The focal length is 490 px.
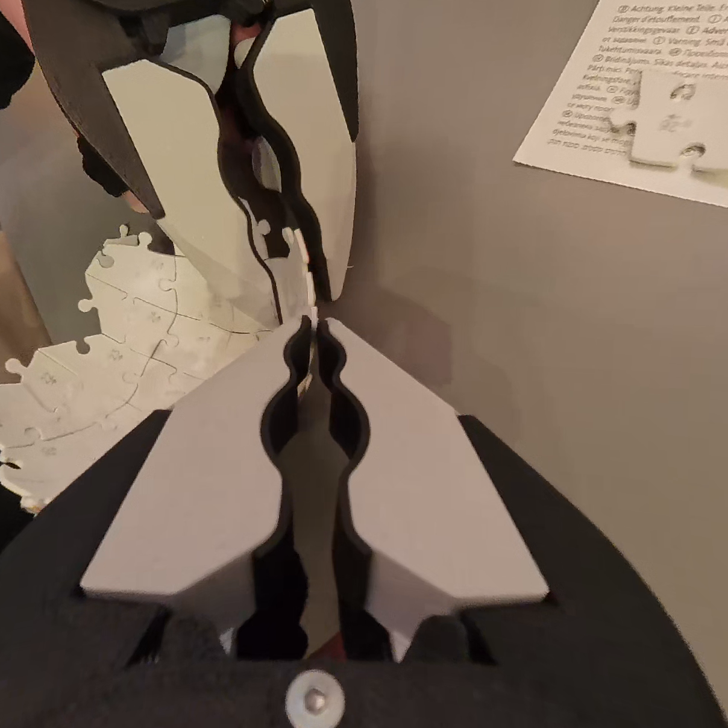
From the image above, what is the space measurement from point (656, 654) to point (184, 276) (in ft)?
0.614

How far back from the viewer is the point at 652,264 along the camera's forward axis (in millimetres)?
147

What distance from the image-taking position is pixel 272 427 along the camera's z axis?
0.097 metres

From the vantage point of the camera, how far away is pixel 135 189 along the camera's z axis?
0.137 m

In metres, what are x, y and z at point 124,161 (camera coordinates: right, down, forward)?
(-0.070, -0.059, 0.134)

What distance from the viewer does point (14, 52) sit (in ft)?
0.681

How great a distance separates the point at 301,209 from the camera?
0.547 ft

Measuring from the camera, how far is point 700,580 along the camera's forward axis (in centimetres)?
12.8

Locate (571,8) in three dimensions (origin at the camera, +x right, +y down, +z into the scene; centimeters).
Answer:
(6.8, -12.0, 17.4)

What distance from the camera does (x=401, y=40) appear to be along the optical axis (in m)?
0.205

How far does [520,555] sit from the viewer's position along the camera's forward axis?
72 millimetres

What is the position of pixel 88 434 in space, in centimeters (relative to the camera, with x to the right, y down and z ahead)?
(-10.5, 2.7, 17.3)

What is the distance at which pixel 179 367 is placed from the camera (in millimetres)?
194
